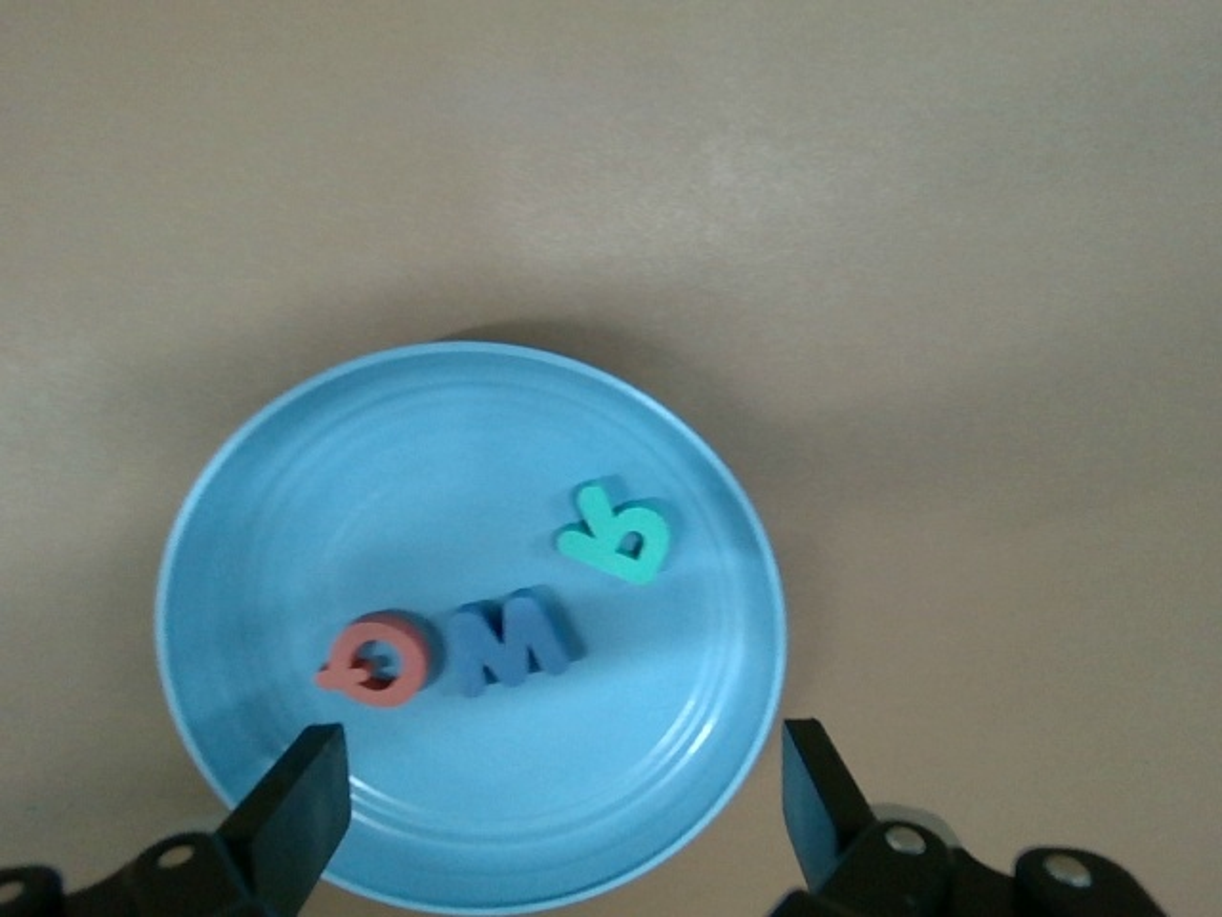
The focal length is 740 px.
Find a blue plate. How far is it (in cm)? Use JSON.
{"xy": [249, 574], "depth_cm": 24.3}
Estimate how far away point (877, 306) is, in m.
0.241
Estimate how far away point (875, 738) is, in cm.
27.4
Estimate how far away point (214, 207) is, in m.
0.228
